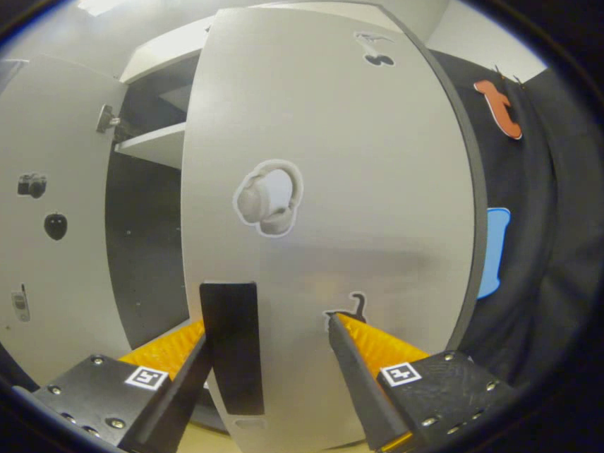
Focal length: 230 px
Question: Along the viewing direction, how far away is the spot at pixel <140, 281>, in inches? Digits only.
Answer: 13.3

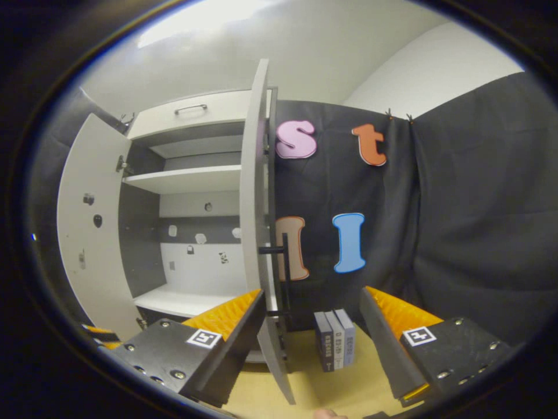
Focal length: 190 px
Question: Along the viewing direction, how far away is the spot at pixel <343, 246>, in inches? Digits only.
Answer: 28.6

